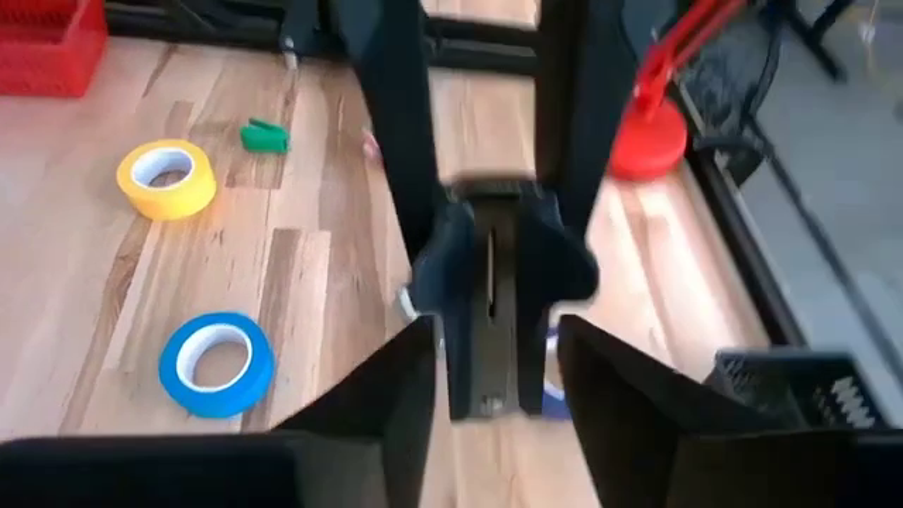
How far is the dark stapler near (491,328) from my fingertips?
0.018 metres
